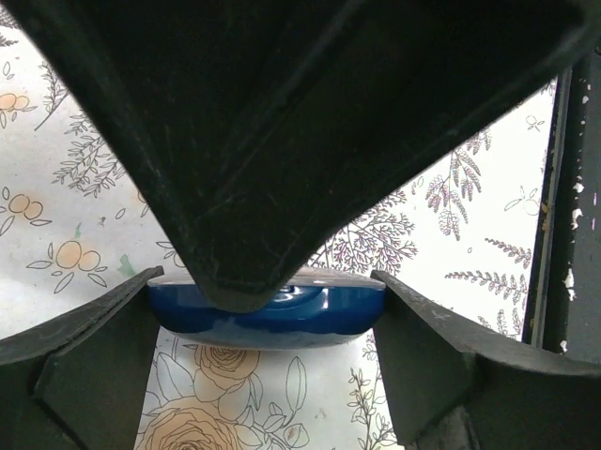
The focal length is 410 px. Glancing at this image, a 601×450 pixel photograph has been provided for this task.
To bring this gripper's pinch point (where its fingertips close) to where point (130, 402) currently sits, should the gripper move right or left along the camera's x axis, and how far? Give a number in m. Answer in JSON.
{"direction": "left", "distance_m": 0.035}

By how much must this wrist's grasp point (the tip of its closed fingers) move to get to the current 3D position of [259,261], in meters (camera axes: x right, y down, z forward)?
(0.005, -0.013, -0.072)

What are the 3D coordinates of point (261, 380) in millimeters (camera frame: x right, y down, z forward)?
(-16, 62, 160)

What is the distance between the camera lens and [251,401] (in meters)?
0.157

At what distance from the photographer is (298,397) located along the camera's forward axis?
6.28 inches

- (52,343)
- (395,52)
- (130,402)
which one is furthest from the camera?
(130,402)

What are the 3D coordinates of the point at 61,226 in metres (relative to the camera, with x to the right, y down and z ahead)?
(-0.109, 0.001, 0.175)

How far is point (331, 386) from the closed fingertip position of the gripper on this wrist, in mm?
53

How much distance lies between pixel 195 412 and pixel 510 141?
0.653 ft

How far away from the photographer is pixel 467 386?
0.253 feet

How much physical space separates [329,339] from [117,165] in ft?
0.455

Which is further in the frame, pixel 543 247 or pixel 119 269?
pixel 543 247

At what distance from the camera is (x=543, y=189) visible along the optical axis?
0.679 ft

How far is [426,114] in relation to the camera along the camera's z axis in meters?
0.056

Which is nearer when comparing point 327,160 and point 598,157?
point 327,160

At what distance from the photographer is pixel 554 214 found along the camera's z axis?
7.98 inches

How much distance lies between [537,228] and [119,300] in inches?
7.35

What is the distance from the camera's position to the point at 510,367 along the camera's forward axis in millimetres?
66

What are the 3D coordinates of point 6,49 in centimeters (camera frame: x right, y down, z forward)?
(-16.1, -9.7, 20.9)

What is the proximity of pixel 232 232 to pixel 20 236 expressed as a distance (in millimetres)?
152

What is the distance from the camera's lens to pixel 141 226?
0.179 m

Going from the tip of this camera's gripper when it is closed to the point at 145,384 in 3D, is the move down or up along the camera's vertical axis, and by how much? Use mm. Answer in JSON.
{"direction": "down", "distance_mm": 30}

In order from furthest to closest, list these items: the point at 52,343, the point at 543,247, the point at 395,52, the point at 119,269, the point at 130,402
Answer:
the point at 543,247, the point at 119,269, the point at 130,402, the point at 52,343, the point at 395,52

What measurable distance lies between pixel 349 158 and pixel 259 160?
1.4cm

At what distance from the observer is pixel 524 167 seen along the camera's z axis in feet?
0.691

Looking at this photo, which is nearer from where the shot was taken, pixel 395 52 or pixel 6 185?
pixel 395 52

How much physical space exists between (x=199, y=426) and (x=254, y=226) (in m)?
0.116
